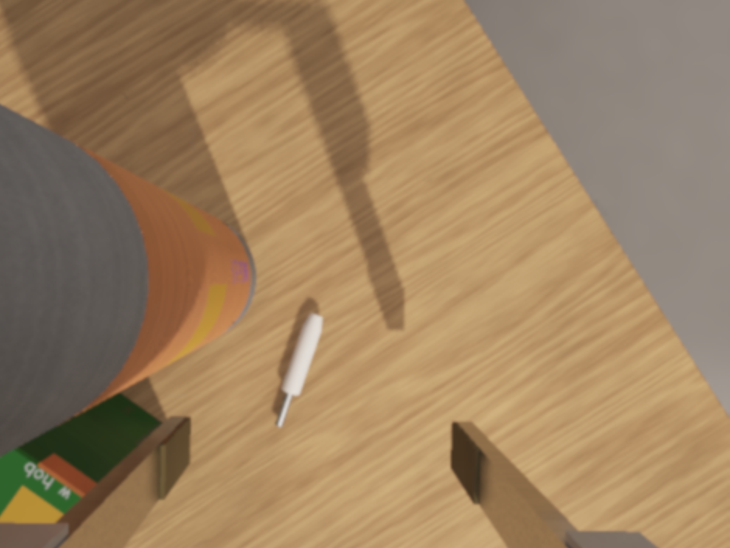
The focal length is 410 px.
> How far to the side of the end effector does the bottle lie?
Left 35 millimetres.
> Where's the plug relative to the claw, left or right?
Left.
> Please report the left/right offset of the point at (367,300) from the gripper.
Right 23 millimetres.
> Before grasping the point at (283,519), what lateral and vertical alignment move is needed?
Left 20 millimetres, down 58 millimetres.
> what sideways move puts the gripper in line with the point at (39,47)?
Left 139 millimetres.
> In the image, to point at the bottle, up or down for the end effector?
Up.
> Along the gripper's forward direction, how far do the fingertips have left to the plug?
36 millimetres.
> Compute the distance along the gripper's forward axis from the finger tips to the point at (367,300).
46 millimetres.
